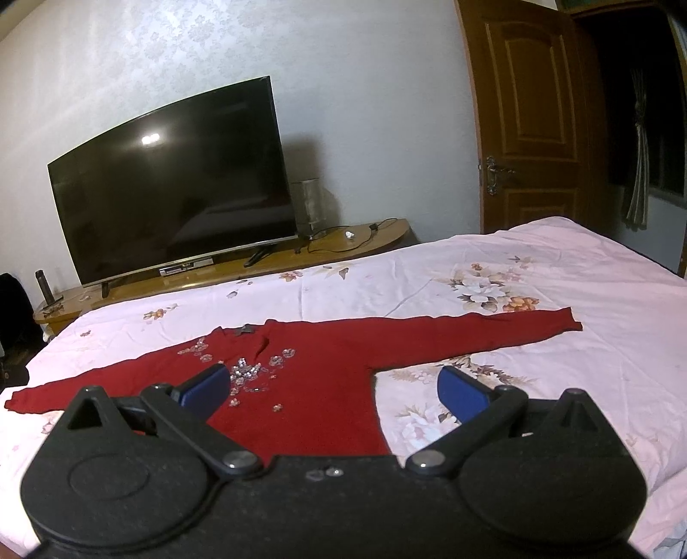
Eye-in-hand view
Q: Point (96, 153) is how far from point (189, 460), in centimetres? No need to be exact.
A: I get 159 centimetres.
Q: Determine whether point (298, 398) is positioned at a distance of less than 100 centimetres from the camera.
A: Yep.
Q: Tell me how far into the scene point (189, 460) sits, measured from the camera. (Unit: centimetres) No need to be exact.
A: Point (189, 460) sits about 5 centimetres away.
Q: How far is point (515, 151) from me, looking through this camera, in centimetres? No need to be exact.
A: Maybe 132 centimetres.
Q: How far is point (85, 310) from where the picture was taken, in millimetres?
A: Depth: 1170 millimetres.
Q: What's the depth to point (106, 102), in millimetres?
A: 1159 millimetres.
